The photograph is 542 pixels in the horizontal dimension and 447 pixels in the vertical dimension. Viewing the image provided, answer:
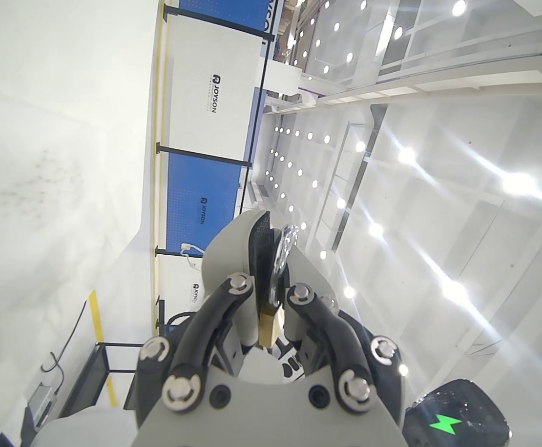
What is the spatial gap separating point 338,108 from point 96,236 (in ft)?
44.20

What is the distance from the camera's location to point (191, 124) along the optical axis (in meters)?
3.03

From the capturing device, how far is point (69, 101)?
27.8 cm

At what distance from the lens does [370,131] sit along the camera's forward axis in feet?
34.36

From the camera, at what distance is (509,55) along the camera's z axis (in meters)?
5.38

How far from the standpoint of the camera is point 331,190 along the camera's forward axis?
37.862 feet

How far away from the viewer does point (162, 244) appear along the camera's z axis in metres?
3.81

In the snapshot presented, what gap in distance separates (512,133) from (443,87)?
2556 millimetres

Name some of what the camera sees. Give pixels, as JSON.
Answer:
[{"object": "lock", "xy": [267, 327]}]

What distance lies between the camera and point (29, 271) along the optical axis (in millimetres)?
249

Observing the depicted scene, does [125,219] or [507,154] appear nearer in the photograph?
[125,219]

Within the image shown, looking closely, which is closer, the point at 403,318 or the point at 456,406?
the point at 456,406

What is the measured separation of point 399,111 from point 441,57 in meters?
2.29

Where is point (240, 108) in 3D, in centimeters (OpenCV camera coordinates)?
(-37.8, -144.8, 300.1)

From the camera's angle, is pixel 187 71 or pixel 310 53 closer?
pixel 187 71

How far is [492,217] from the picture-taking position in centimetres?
639.4

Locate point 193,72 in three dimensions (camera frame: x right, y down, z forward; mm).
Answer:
(-906, -1767, 2770)

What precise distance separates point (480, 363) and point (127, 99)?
9.88m
